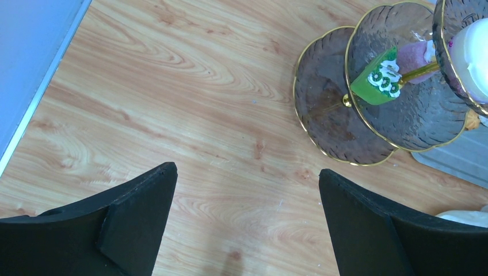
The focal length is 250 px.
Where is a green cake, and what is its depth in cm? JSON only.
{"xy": [375, 86], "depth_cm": 29.3}
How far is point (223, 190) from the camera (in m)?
0.391
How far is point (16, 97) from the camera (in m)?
0.342
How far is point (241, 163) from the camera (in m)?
0.401
